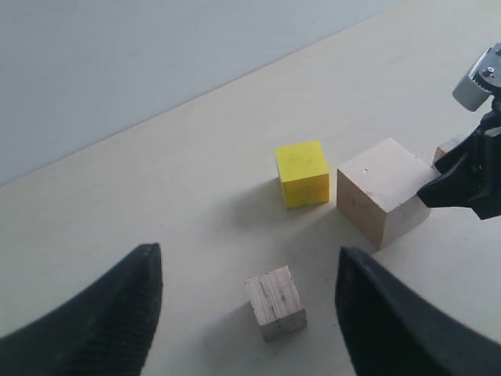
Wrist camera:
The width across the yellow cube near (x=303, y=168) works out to six centimetres.
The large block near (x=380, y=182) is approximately eleven centimetres in width.
